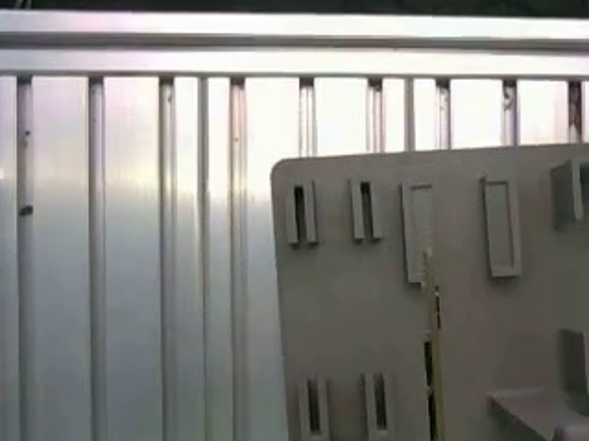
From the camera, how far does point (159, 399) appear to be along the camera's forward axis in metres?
0.42

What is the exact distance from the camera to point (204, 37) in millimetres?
440

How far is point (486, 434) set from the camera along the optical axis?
1.321 feet

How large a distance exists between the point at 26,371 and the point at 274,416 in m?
0.14

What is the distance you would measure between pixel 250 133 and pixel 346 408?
0.17m

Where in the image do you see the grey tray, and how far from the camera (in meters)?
[368, 305], 0.413 meters

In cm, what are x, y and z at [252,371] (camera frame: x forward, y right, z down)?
(42.2, -2.4, 8.7)

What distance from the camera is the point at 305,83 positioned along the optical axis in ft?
1.44

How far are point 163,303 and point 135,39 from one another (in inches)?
6.00

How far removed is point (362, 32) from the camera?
433mm

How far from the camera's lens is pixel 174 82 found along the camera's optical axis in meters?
0.44

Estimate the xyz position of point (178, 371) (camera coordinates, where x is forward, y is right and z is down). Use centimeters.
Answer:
(42.5, -6.6, 8.7)

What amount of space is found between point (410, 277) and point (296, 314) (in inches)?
2.68

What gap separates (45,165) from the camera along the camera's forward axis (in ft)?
1.44

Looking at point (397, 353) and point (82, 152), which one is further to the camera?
point (82, 152)

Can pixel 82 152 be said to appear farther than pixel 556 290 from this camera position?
Yes

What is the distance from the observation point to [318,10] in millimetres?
1296
